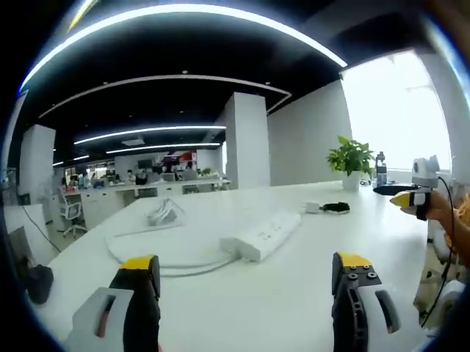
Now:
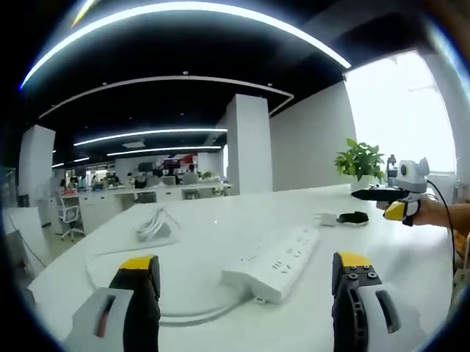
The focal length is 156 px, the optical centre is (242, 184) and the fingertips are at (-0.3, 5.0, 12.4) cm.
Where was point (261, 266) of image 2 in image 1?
[249, 234]
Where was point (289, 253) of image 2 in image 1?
[272, 227]
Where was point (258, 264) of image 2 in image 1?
[247, 233]
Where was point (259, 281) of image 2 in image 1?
[246, 243]
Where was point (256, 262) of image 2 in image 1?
[245, 232]
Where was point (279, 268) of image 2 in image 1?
[263, 237]
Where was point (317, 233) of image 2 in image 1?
[299, 217]
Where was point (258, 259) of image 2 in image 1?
[247, 230]
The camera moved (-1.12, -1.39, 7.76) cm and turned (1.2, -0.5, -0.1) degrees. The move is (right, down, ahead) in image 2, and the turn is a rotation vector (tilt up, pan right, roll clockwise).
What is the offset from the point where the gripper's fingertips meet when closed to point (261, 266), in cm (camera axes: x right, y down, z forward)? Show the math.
In image 1: (249, 234)
Lens distortion: too large to triangulate
Depth by eye ~ 18.2 cm
Right of the camera ~ 2.5 cm
Down from the camera ~ 10.7 cm
From the fingertips = (right, down, depth) - fingertips = (2.5, 10.7, 18.2) - (-0.3, 5.0, 12.4) = (2.8, 5.7, 5.8) cm
Between the fingers? no
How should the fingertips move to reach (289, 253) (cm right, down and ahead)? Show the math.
In image 1: (272, 227)
Lens distortion: too large to triangulate
Depth by eye ~ 21.5 cm
Right of the camera ~ 7.3 cm
Down from the camera ~ 10.7 cm
From the fingertips = (right, down, depth) - fingertips = (7.3, 10.7, 21.5) - (-0.3, 5.0, 12.4) = (7.6, 5.7, 9.1) cm
Between the fingers? no
